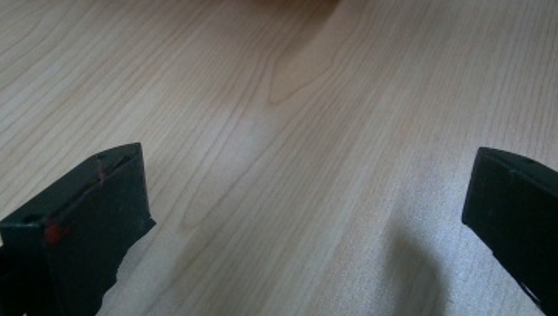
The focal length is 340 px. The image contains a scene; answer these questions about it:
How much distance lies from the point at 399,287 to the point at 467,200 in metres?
0.035

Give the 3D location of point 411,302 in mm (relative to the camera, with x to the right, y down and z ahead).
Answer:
(40, 44, 103)

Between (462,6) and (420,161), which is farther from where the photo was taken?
(462,6)

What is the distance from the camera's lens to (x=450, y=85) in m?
0.141

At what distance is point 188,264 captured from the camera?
0.358ft

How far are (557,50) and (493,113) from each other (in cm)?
5.1

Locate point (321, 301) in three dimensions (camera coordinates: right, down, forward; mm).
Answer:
(13, 43, 103)

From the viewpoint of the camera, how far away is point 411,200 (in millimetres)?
118

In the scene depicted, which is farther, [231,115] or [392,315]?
[231,115]

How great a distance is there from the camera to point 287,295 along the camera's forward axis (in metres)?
0.104

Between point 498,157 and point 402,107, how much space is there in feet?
0.197

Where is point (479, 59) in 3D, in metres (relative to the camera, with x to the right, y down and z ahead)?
(0.088, -0.043, 0.147)

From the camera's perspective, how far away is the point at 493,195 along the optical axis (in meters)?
0.081

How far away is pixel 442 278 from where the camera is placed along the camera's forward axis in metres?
0.106

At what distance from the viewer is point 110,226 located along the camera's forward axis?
72mm

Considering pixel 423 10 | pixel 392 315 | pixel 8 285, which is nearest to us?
pixel 8 285

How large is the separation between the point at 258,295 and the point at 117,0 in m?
0.162

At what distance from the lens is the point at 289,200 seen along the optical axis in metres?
0.119

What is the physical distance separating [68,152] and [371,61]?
13.1 cm

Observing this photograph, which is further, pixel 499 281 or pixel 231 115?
pixel 231 115

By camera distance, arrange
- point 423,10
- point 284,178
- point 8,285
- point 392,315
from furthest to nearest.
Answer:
1. point 423,10
2. point 284,178
3. point 392,315
4. point 8,285

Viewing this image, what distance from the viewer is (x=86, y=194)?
0.064 meters
